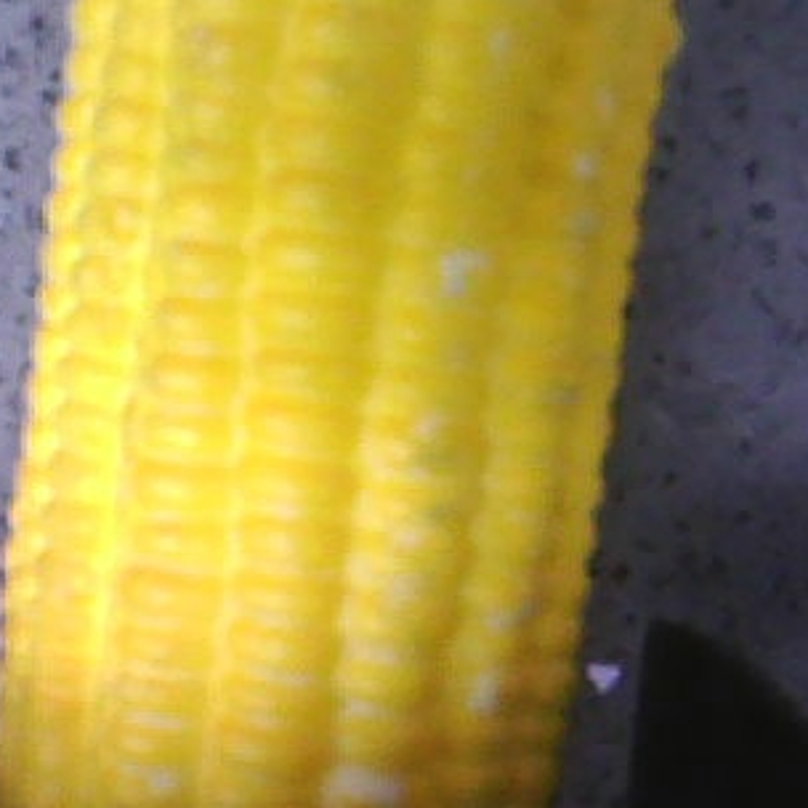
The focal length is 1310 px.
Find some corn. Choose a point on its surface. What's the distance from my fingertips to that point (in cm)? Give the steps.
Where the fingertips would meet: at (248, 775), depth: about 11.7 cm
Corn: at (378, 33), depth: about 9.2 cm
Ahead = object depth - fingertip depth = 9.2 - 11.7 = -2.5 cm
Right of the fingertips: about 0.8 cm
Down from the fingertips: about -5.9 cm
Distance = sqrt(ahead^2 + right^2 + down^2) = sqrt((-2.5)^2 + 0.8^2 + (-5.9)^2) = 6.5 cm
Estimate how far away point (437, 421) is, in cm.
9.3
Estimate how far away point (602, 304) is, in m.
0.098
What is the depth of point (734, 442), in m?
0.139
